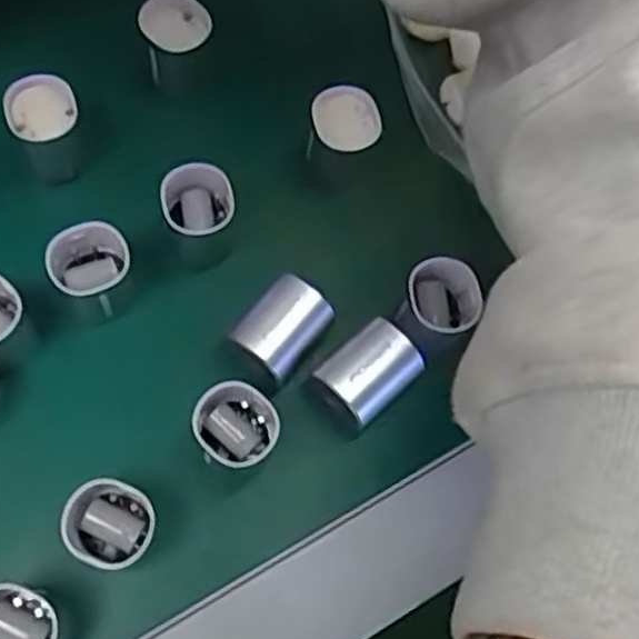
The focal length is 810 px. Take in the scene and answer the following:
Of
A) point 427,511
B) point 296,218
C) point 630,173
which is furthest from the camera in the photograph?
point 296,218

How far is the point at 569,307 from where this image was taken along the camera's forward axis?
0.195 metres

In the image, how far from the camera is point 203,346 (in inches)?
13.29

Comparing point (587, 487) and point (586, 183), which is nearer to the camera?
point (587, 487)

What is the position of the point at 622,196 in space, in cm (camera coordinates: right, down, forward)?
(7.9, -3.2, 21.5)

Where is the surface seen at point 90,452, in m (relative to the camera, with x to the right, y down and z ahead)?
(-0.090, 0.052, 0.314)

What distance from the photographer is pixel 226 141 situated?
0.365 m

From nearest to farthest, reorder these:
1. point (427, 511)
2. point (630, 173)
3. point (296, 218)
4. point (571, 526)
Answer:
point (571, 526), point (630, 173), point (427, 511), point (296, 218)

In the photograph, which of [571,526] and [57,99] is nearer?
[571,526]

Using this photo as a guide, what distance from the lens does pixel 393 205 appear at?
36.1cm

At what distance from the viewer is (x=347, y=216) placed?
0.358 metres

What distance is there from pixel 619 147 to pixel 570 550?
0.107 metres

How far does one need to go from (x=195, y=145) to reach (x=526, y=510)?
238 mm

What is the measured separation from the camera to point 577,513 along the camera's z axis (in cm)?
17.9

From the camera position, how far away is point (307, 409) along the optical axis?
32.9cm

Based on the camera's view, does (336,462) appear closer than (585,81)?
No

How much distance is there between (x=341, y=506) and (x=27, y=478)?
12.3 cm

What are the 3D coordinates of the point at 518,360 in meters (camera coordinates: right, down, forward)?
(0.050, 0.010, 0.206)

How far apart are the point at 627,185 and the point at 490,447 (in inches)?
3.10

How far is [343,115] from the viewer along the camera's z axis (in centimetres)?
33.6

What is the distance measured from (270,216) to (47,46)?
0.131 m

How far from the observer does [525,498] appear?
0.196 m
